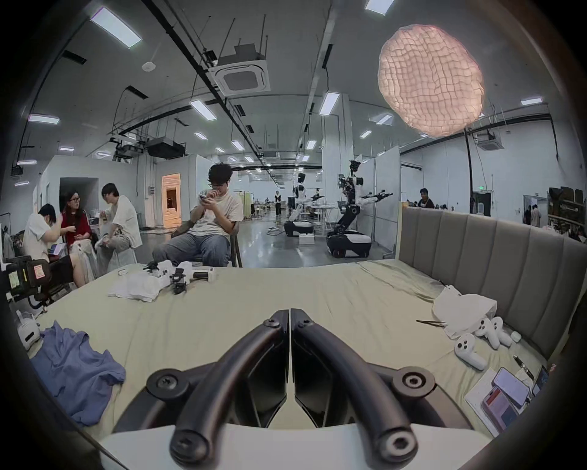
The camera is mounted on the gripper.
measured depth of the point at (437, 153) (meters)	5.1
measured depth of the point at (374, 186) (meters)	3.2
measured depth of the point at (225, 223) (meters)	1.5
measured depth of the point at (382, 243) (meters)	3.0
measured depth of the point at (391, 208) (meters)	2.6
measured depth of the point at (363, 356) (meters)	0.4
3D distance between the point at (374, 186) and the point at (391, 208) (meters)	0.8
